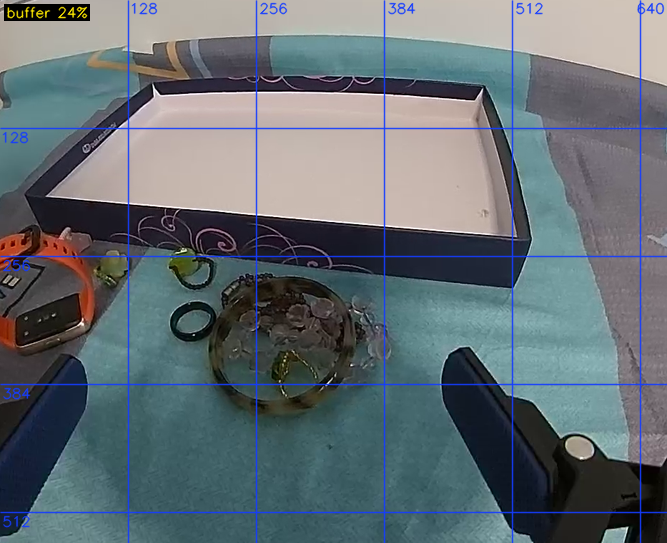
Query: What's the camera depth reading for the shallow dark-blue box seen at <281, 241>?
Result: 21.4 centimetres.
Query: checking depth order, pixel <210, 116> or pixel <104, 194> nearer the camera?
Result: Pixel <104, 194>.
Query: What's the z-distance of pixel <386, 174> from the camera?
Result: 28.2 centimetres.
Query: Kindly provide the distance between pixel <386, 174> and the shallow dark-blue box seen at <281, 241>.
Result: 10.3 centimetres.
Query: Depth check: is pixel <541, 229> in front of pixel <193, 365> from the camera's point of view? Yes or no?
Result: No.
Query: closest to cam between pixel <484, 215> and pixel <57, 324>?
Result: Pixel <57, 324>.
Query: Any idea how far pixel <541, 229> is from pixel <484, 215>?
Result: 3.7 centimetres.
